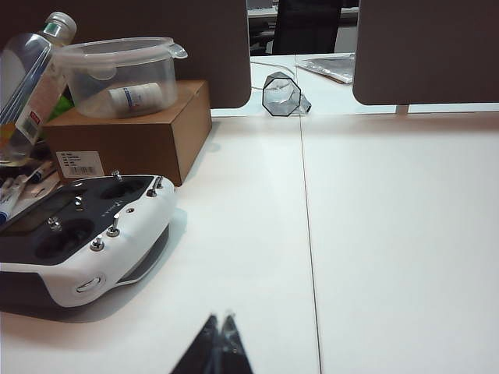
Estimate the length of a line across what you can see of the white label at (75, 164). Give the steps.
Real size ≈ 5.9 cm
Edge pixels: (60, 164), (101, 164)
Apparent size = 101 - 60 = 41 px
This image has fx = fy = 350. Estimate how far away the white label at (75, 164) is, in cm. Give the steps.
Distance = focal length · real size / apparent size = 350 · 5.9 / 41 = 50.4 cm
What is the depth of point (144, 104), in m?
0.485
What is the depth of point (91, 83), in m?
0.466
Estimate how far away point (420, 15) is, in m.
0.605
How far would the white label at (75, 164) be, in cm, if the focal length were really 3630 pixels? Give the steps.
Distance = focal length · real size / apparent size = 3630 · 5.9 / 41 = 522.4 cm
